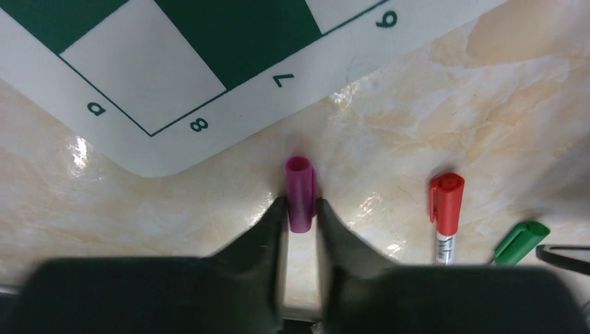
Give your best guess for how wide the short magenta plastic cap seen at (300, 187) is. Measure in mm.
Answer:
14 millimeters
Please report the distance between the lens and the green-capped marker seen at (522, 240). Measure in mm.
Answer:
180 millimeters
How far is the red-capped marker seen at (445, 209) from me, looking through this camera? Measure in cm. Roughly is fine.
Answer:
15 centimeters
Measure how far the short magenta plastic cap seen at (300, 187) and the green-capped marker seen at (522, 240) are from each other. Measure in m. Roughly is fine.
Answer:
0.15 meters
